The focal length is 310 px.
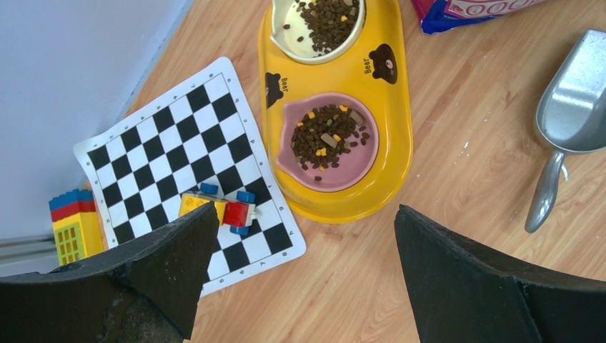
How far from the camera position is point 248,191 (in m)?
0.469

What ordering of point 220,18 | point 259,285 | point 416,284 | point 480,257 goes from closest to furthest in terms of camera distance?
1. point 480,257
2. point 416,284
3. point 259,285
4. point 220,18

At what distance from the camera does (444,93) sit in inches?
15.87

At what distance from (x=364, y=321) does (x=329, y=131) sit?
0.848 ft

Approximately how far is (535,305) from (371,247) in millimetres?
367

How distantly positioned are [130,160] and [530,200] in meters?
0.604

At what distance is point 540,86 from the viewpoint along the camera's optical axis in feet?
1.223

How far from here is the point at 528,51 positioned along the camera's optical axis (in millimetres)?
379

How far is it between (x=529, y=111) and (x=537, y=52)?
2.90 inches

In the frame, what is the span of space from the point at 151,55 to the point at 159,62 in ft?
0.074

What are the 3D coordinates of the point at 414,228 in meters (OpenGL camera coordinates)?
(0.042, -0.022, -0.124)

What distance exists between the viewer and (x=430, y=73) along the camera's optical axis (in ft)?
1.344

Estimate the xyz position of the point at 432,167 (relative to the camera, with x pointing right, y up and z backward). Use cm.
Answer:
(16.1, 0.9, -40.1)

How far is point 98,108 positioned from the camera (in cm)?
53.2

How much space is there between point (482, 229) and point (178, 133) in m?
0.473

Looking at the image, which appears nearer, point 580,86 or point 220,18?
point 580,86

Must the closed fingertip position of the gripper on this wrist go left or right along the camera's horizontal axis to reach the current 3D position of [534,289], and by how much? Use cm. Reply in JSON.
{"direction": "right", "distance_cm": 4.5}

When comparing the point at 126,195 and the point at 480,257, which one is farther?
the point at 126,195

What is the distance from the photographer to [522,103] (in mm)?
377

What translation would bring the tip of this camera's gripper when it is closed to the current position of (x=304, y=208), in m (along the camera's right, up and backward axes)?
(-0.004, -0.030, -0.283)

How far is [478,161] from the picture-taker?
38.6 centimetres

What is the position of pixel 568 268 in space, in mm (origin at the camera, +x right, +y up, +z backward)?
(300, -108, -352)

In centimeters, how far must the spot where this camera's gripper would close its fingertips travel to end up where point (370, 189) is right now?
25.1

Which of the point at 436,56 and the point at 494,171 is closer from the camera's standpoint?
the point at 494,171

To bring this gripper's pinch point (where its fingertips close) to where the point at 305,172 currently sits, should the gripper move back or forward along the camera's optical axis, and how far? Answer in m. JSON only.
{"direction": "forward", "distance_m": 0.278}

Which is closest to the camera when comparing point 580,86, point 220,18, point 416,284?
point 416,284

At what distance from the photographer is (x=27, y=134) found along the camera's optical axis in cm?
46.6
